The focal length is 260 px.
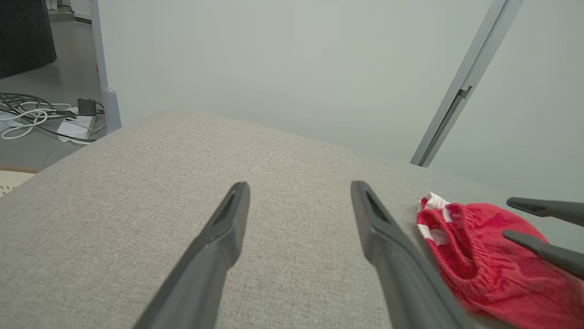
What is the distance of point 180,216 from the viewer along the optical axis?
10.09 inches

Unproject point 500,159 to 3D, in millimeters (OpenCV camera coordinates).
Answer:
(643, -16, 738)

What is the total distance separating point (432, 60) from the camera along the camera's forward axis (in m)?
0.64

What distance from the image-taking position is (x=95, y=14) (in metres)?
0.70

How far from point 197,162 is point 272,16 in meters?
0.49

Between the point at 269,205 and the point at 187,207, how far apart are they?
8.5 cm

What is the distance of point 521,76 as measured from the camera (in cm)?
62.2

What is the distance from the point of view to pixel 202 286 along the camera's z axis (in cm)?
6.2

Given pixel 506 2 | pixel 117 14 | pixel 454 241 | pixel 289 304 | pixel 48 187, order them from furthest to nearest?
pixel 117 14, pixel 506 2, pixel 48 187, pixel 454 241, pixel 289 304

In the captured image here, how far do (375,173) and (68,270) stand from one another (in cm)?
38.0

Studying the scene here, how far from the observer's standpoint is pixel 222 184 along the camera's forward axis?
0.31m

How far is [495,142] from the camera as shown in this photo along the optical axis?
715 mm

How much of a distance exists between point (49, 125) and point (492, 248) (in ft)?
4.57

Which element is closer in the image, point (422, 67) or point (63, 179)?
point (63, 179)

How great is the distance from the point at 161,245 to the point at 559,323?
347 millimetres

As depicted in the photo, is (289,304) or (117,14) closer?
(289,304)

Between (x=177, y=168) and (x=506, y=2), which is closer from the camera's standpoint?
(x=177, y=168)

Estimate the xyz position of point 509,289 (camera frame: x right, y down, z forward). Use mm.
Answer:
(184, 106, 196)

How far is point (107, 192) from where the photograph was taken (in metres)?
0.27

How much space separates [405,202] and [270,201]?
0.19 m

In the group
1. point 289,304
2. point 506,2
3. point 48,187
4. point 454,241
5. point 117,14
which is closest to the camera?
point 289,304

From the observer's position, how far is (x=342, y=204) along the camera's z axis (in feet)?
1.03

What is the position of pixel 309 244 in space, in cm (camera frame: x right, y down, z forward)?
(1.7, 8.0, 24.9)
